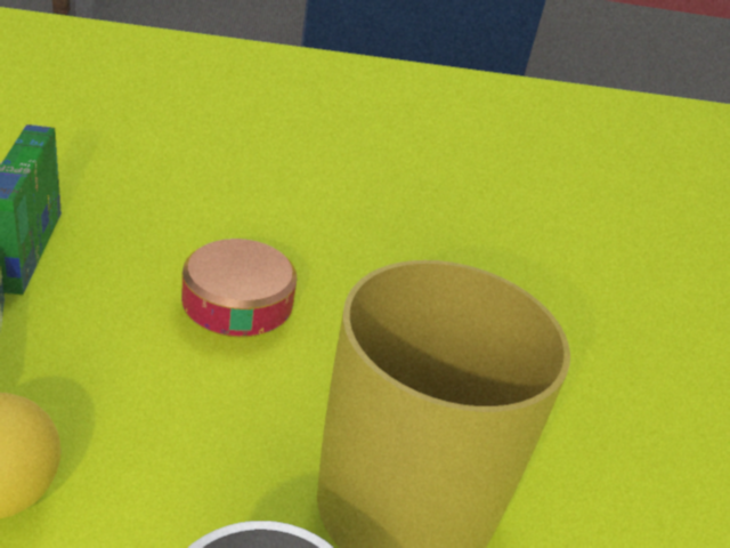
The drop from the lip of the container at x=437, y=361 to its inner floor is 13.8 cm.
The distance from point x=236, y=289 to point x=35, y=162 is 17.5 cm.
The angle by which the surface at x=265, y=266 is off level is 0 degrees.
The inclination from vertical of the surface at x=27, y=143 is 90 degrees.
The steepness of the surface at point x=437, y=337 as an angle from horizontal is 89 degrees.
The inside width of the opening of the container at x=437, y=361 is 11.1 cm.
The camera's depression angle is 35 degrees.
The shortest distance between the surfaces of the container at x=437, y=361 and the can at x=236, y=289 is 11.2 cm.
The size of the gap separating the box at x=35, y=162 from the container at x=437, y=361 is 25.8 cm.
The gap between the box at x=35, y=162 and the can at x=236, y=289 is 11.2 cm.
